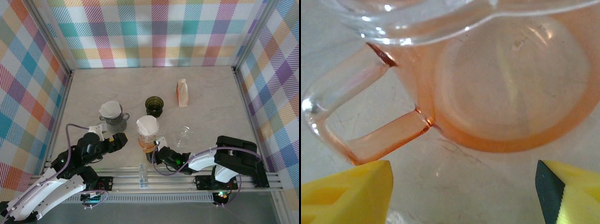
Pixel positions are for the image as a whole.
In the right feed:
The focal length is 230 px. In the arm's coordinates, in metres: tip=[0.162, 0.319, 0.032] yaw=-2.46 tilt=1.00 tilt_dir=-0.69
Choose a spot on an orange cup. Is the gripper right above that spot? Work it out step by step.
Orange cup: at (521, 79)
Where the gripper would land: (477, 178)
Offset right in the image ≈ 0.027 m
Offset up in the image ≈ 0.051 m
Image right, in the arm's axes = (cos(yaw), sin(yaw)) = (cos(-2.46), sin(-2.46)) = (-0.777, -0.630)
Image up, in the arm's axes = (-sin(yaw), cos(yaw)) = (0.630, -0.777)
Move = offset right × image right + offset up × image up = 0.027 × (-0.777, -0.630) + 0.051 × (0.630, -0.777) = (0.011, -0.057) m
New position = tip + move = (0.162, 0.319) + (0.011, -0.057) = (0.173, 0.262) m
Length of the move = √(0.011² + (-0.057)²) = 0.058 m
Lined up (within 0.02 m)? 0.058 ≥ 0.02, so no
